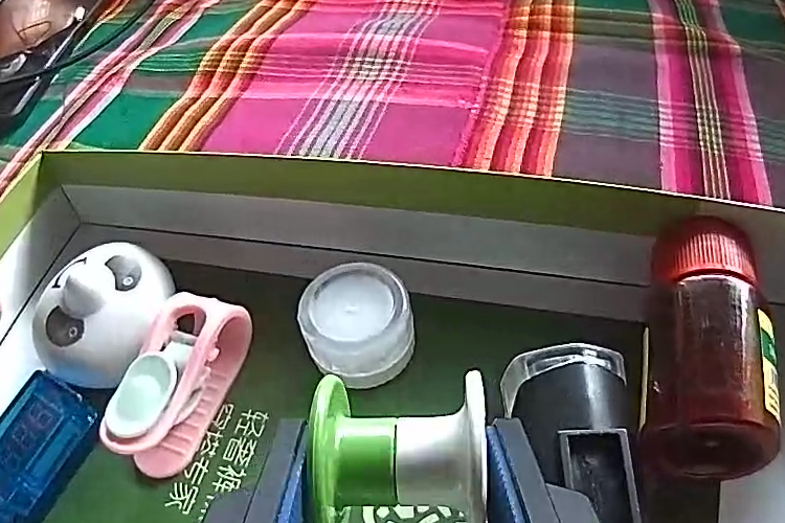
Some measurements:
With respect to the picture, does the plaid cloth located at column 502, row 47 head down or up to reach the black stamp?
Down
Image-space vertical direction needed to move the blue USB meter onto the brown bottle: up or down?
Up
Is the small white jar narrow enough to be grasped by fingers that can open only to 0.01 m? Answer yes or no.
No
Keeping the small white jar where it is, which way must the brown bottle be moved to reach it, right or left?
Left
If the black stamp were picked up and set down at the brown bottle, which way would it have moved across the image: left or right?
Right
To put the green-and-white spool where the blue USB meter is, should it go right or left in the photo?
Left
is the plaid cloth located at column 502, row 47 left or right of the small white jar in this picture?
Right
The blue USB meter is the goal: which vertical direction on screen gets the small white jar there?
Down
